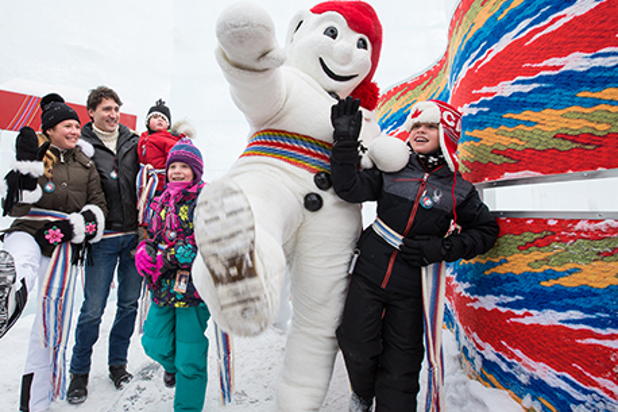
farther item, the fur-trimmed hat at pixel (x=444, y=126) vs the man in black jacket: The man in black jacket.
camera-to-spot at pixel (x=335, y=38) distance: 149 cm.
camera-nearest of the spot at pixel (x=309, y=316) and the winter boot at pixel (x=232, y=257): The winter boot at pixel (x=232, y=257).
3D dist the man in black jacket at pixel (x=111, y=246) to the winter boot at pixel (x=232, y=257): 137 cm.
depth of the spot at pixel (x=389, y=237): 138 cm.
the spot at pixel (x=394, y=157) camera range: 137 cm.
